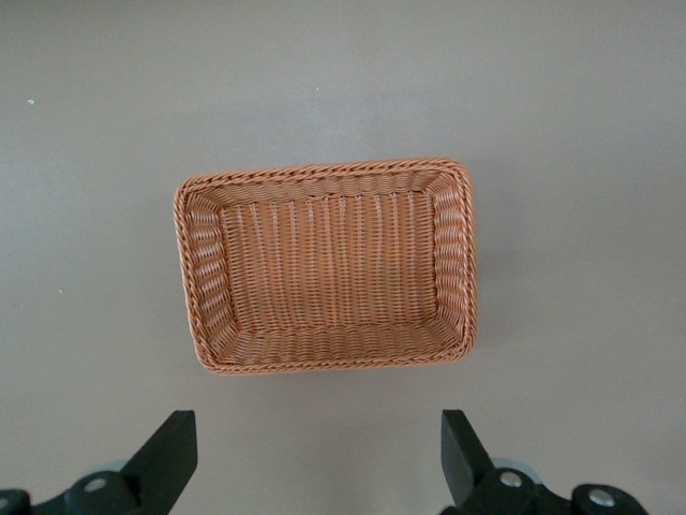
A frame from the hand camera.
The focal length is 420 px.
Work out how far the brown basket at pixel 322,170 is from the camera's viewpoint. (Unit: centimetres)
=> Approximately 47 cm
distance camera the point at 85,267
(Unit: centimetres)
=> Approximately 54 cm
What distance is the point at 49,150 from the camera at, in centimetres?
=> Approximately 52 cm
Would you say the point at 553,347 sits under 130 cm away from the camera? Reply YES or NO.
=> YES
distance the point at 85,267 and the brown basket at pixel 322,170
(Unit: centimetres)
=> Approximately 34 cm
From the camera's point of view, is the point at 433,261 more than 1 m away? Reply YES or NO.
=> NO
